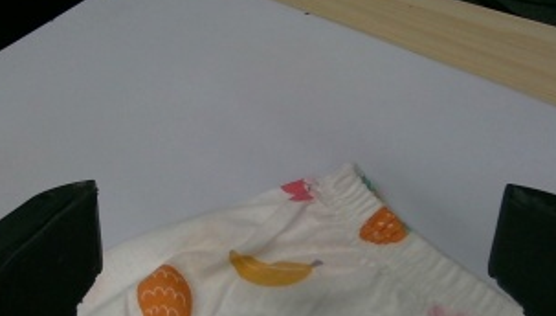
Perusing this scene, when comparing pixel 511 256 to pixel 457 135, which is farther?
pixel 457 135

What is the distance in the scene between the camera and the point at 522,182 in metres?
0.192

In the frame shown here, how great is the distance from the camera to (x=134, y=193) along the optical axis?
0.219 metres

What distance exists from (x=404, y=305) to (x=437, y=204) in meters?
0.057

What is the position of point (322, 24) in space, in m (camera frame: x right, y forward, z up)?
(0.031, 0.291, 0.096)

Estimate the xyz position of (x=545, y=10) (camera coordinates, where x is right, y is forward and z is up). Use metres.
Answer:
(0.825, 1.280, 0.456)

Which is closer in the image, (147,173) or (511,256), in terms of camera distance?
(511,256)

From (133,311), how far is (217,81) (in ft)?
0.511

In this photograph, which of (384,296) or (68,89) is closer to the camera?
(384,296)

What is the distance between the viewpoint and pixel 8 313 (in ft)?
0.182

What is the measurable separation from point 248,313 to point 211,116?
0.416 feet

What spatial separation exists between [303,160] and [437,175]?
0.067m

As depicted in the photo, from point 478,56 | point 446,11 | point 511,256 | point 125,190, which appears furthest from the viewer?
point 446,11

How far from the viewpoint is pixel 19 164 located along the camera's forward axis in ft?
0.807

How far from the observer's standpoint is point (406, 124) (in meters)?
0.224

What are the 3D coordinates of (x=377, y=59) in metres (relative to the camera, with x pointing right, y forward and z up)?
(0.063, 0.259, 0.063)

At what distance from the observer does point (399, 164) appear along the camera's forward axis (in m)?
0.208

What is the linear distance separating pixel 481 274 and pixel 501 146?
0.236 ft

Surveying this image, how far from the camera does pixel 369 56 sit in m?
0.262

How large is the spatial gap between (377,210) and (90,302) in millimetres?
138

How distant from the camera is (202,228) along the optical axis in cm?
19.2

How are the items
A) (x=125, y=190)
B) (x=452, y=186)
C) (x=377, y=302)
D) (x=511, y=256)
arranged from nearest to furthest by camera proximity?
(x=511, y=256)
(x=377, y=302)
(x=452, y=186)
(x=125, y=190)

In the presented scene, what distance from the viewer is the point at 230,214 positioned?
0.195 meters
